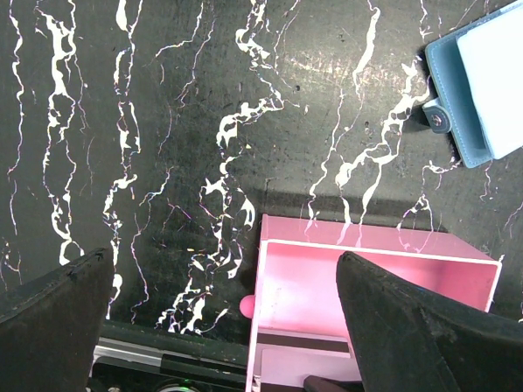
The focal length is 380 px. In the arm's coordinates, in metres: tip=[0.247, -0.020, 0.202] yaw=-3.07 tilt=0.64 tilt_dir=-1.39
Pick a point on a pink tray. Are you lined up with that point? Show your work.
Pink tray: at (294, 308)
Going straight down, the gripper lands at: (243, 181)
Offset right in the picture ≈ 0.050 m
Offset up in the picture ≈ -0.119 m
Picture right, in the arm's axes = (cos(yaw), sin(yaw)) = (cos(-3.07), sin(-3.07)) = (-0.997, -0.072)
Picture up, in the arm's axes = (-sin(yaw), cos(yaw)) = (0.072, -0.997)
Move = offset right · picture right + offset up · picture up = 0.050 · (-0.997, -0.072) + (-0.119) · (0.072, -0.997) = (-0.058, 0.115) m
New position = tip + move = (0.247, -0.020) + (-0.058, 0.115) = (0.189, 0.095) m
Distance to move = √((-0.058)² + 0.115²) = 0.129 m
Lined up (within 0.02 m)? 0.129 ≥ 0.02, so no
